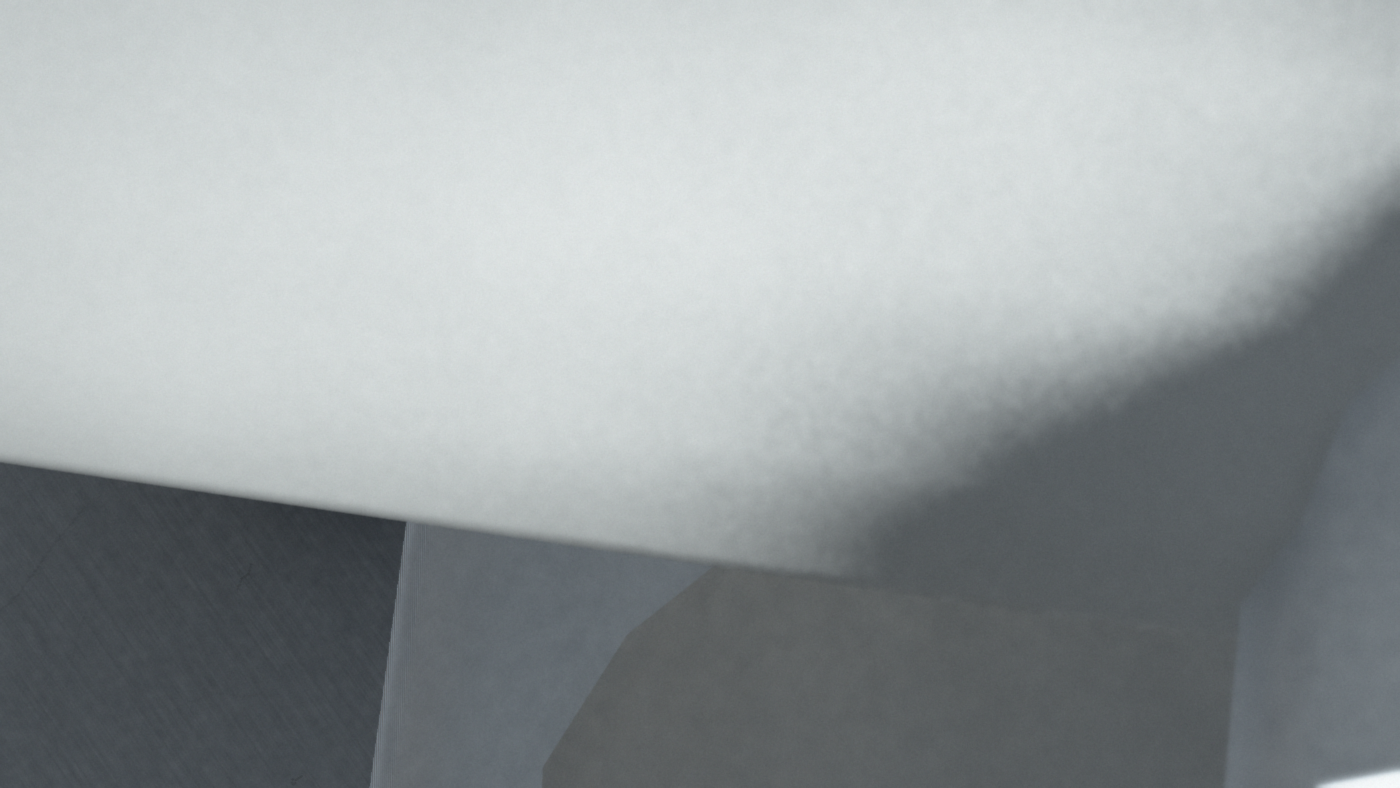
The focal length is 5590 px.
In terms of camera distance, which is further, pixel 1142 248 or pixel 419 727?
pixel 419 727

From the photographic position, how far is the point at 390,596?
0.78m

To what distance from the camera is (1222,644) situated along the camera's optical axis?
1.417ft

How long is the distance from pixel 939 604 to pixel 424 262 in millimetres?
116

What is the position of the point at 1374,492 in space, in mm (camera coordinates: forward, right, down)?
(363, 44, 6)

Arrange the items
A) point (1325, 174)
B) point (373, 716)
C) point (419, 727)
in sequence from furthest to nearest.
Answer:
1. point (373, 716)
2. point (419, 727)
3. point (1325, 174)

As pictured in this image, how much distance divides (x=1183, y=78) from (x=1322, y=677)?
0.131ft

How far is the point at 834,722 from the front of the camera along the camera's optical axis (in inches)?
19.91

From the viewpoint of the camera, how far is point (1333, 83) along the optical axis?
363mm

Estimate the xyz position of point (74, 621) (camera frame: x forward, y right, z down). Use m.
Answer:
(0.776, -0.087, 0.032)

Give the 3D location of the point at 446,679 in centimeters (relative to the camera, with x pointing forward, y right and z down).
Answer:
(61.5, -2.8, 3.1)

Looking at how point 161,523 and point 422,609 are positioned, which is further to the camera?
point 161,523

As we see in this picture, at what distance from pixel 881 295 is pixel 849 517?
0.02 meters

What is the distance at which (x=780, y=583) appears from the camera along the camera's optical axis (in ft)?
1.73

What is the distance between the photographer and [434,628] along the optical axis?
2.035ft

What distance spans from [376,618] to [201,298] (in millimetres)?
397

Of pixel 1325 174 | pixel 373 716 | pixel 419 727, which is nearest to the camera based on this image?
pixel 1325 174

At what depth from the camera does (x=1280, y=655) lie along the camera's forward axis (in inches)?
14.68

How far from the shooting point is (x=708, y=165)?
0.37m

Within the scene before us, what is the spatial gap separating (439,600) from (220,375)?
23.9cm

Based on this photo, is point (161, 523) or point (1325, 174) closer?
point (1325, 174)

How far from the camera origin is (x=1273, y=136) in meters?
0.36
